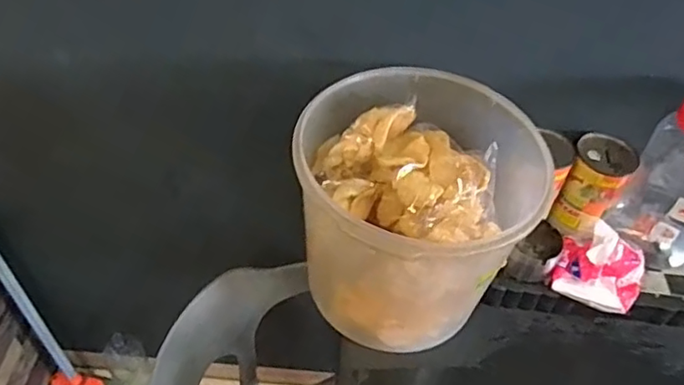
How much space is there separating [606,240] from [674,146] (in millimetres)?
152

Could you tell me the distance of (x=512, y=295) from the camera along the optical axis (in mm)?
846

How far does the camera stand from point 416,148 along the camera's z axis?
73.6 centimetres

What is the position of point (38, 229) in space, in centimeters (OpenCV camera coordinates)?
(-53.2, 6.5, 103.8)

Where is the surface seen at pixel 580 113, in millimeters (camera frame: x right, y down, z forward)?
(444, -147, 1103)

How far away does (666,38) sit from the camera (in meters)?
1.08

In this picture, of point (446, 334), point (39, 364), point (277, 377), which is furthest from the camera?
point (39, 364)

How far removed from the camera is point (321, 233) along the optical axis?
29.22 inches

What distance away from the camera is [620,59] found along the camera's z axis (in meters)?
1.08

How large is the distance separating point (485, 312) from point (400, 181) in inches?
9.30

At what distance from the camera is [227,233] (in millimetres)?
1027

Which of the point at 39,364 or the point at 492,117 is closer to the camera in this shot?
the point at 492,117

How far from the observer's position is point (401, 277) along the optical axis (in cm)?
66.0

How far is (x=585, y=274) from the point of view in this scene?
81.7 centimetres

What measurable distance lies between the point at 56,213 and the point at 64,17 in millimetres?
349

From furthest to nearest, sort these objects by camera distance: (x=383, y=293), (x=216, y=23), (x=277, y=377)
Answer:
(x=277, y=377) > (x=216, y=23) > (x=383, y=293)

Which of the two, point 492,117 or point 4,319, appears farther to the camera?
point 4,319

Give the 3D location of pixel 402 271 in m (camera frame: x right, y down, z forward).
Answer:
(0.067, 0.087, 0.653)

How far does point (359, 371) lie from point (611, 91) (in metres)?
0.66

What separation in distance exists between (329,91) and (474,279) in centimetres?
28.4

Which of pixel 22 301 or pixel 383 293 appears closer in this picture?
pixel 383 293

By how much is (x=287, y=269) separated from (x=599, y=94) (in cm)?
64.4

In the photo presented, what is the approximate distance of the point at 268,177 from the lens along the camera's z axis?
3.329 ft
